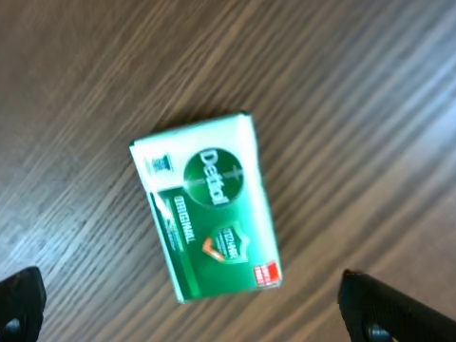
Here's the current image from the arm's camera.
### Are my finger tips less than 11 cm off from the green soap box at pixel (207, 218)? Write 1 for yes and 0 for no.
1

